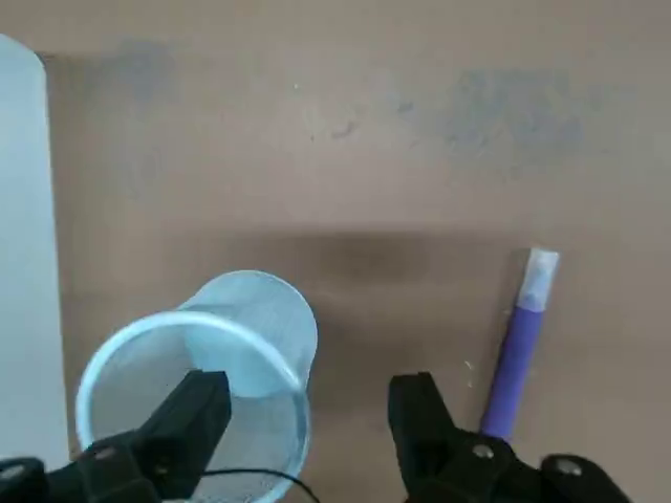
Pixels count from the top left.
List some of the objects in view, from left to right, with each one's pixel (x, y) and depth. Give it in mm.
- white plastic object: [33, 411]; 228 mm
- purple marker: [524, 326]; 236 mm
- white plastic object: [542, 264]; 235 mm

